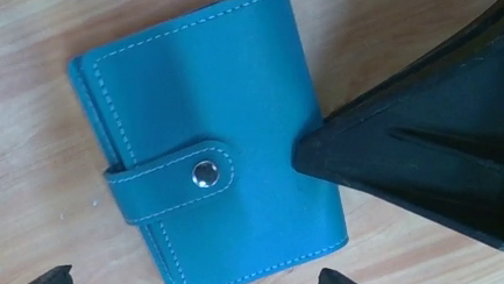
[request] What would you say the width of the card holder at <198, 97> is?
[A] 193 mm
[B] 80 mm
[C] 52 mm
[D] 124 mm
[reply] [B]
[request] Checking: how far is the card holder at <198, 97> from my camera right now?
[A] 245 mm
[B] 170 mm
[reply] [B]
